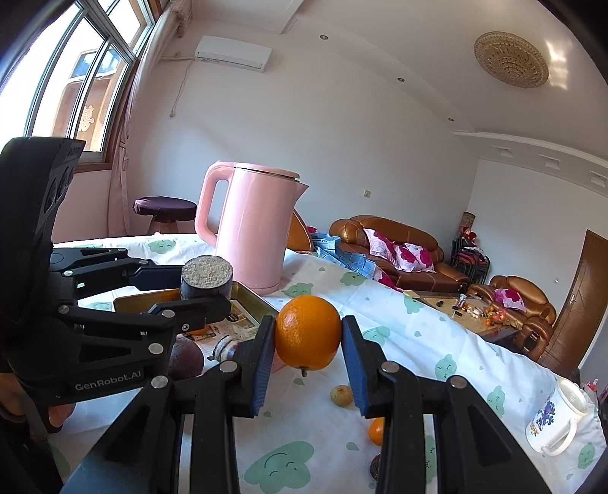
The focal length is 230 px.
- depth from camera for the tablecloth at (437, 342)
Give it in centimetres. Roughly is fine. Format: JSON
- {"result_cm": 35}
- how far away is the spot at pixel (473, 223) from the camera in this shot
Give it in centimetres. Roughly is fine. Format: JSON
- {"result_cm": 362}
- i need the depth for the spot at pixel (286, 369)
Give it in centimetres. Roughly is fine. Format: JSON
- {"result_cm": 26}
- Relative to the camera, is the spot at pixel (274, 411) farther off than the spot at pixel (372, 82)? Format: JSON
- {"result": false}
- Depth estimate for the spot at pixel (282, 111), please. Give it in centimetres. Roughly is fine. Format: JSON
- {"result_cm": 215}
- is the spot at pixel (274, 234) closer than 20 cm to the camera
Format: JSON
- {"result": false}
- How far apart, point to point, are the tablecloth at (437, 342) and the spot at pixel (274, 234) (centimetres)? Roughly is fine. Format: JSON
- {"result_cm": 35}
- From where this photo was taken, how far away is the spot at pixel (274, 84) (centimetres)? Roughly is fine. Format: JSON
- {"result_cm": 199}
